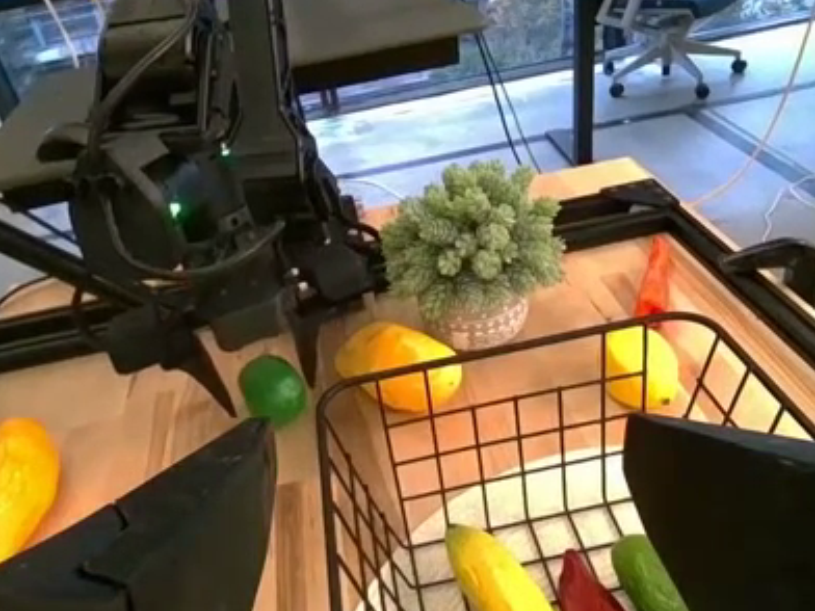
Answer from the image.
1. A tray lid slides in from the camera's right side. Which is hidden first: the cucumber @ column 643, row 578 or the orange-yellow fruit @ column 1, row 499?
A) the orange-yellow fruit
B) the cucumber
B) the cucumber
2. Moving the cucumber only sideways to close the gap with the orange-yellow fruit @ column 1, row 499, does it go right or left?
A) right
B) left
B) left
